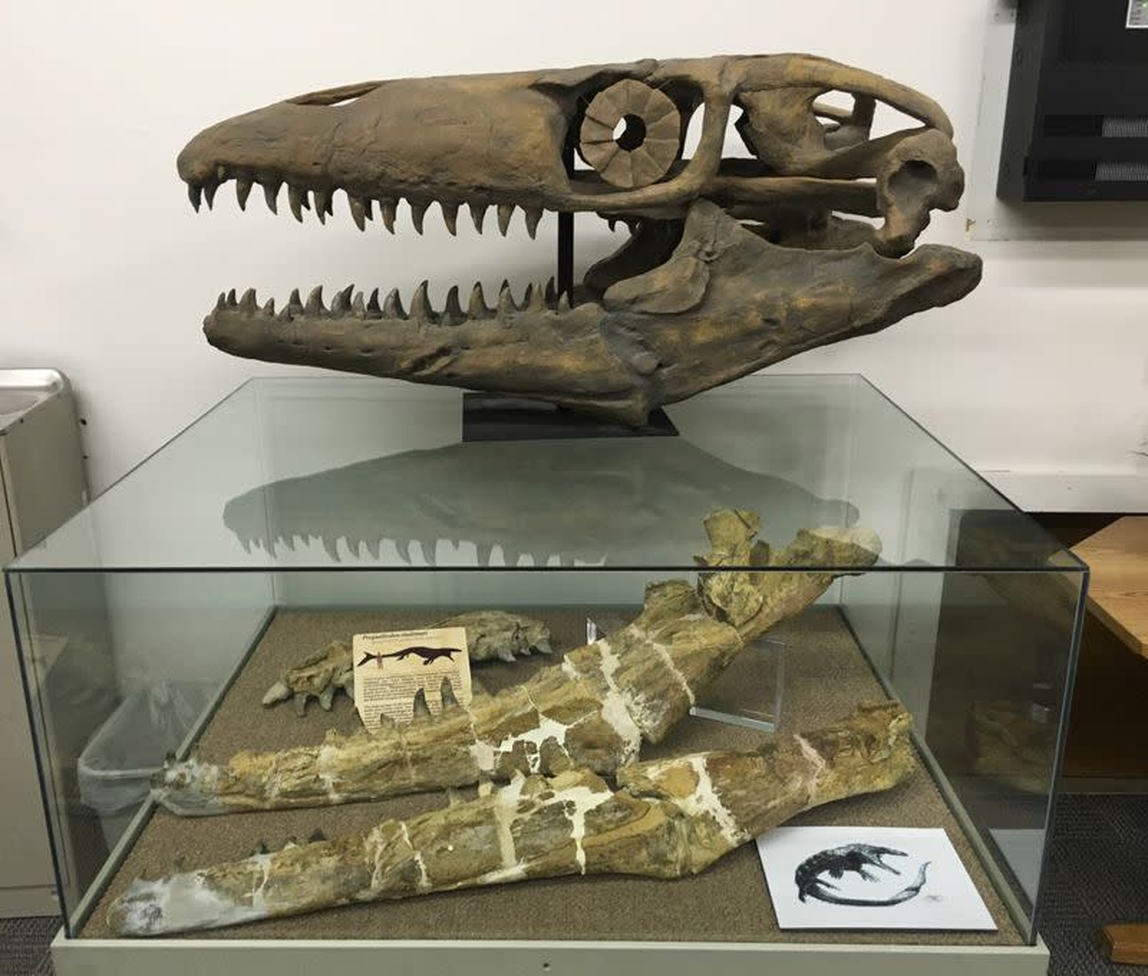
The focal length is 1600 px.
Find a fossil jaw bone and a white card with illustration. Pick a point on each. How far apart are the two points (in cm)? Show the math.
Fossil jaw bone: at (544, 830), depth ≈ 171.5 cm
White card with illustration: at (870, 879), depth ≈ 174.0 cm
Offset across the image ≈ 35.9 cm
Depth offset = 174.0 - 171.5 = 2.5 cm
Total distance = √(offset across the image² + depth offset²) = √(35.9² + 2.5²) = 36.0 cm
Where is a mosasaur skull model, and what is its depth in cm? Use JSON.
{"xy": [678, 210], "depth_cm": 189.1}
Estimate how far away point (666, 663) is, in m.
1.877
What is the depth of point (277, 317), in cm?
189.9
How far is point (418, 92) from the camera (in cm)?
184.2
